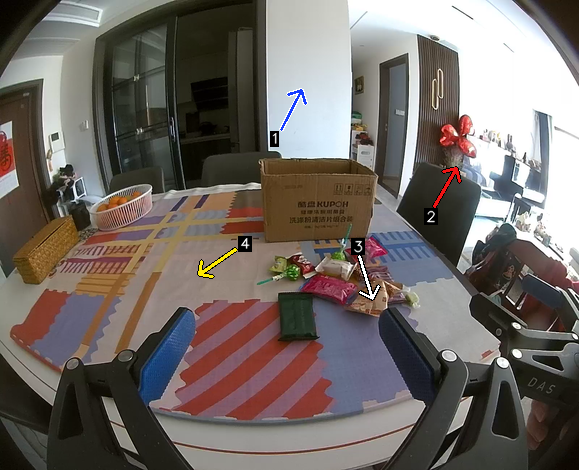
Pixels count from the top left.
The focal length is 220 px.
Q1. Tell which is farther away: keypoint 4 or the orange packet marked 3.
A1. Keypoint 4.

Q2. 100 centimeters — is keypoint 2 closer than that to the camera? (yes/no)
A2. No.

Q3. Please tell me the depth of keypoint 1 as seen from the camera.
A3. About 126.8 centimeters.

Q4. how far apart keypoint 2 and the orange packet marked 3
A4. About 296.8 centimeters.

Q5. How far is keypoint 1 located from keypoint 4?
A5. About 145.1 centimeters.

